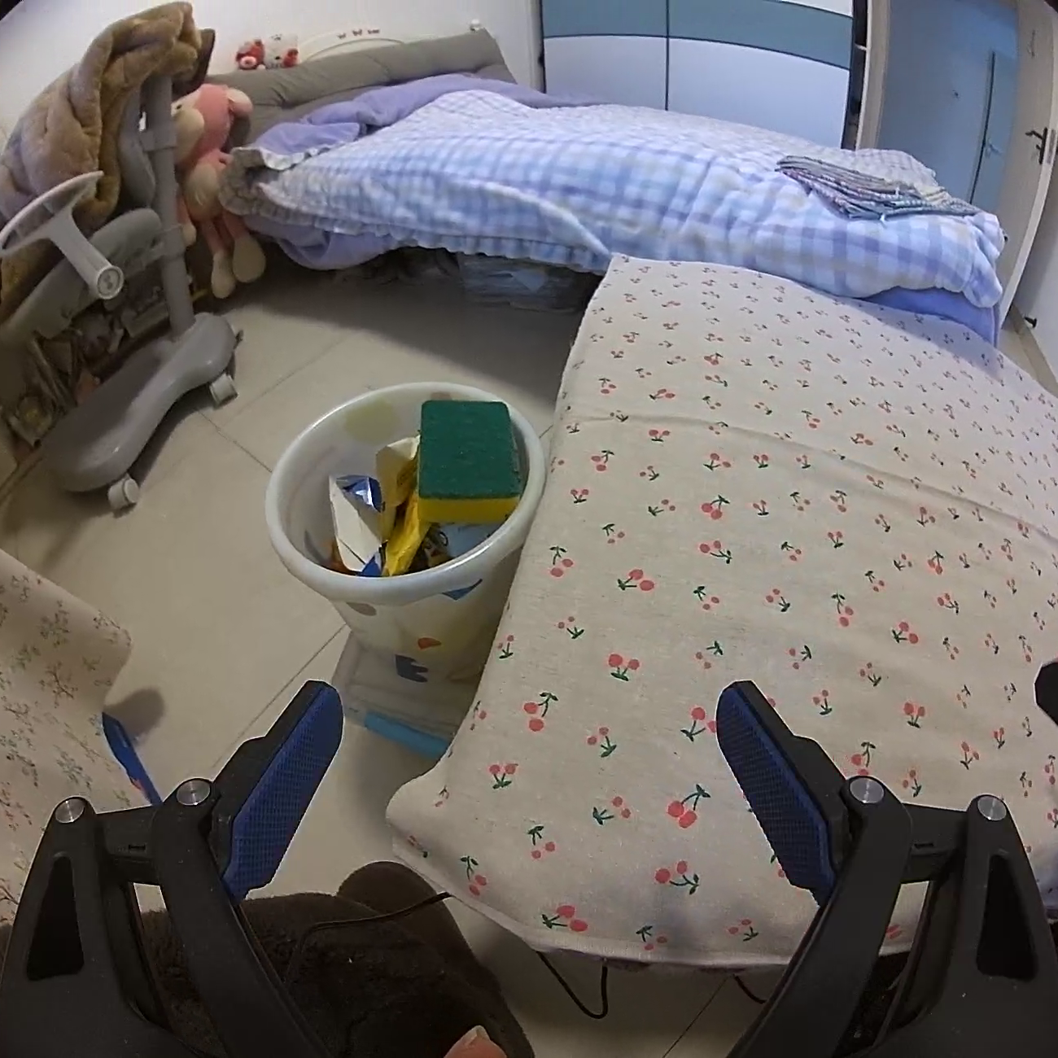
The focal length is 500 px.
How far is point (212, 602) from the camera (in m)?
0.60
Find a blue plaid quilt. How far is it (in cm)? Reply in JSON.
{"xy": [588, 188], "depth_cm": 55.7}
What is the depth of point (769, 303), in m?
0.41
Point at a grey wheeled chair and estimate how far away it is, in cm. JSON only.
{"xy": [168, 376], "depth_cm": 81.1}
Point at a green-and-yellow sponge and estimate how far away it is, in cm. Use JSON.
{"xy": [465, 461], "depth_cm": 29.0}
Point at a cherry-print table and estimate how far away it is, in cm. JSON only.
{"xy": [832, 570], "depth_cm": 23.1}
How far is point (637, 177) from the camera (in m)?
0.52
